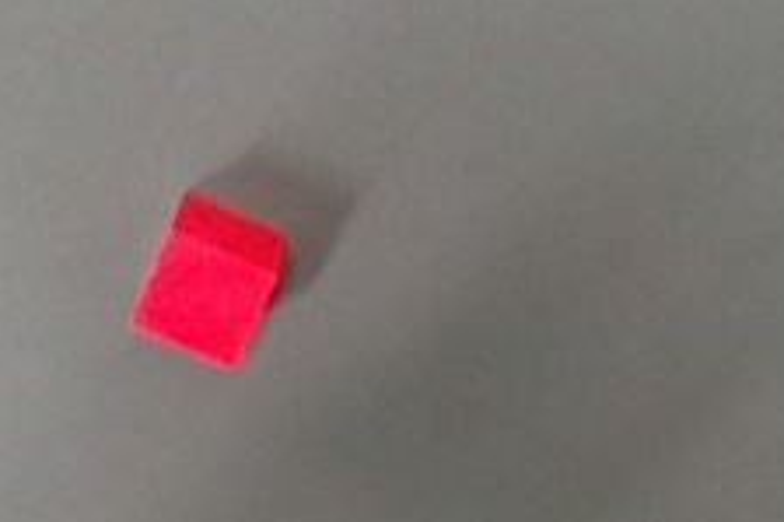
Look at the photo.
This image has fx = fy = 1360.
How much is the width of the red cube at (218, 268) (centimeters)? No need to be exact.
3
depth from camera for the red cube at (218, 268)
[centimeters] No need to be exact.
40
